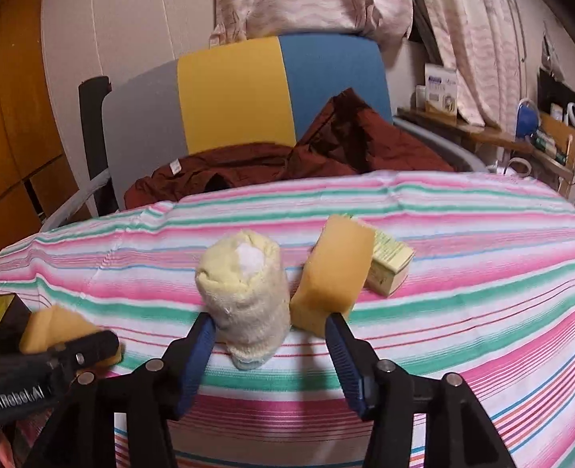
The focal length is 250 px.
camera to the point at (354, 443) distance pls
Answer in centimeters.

9 cm.

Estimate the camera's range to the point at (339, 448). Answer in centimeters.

8 cm.

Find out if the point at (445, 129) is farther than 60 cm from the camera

Yes.

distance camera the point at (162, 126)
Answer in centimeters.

74 cm.

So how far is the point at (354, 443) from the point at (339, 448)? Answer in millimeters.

8 mm.

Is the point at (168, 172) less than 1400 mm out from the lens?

Yes.

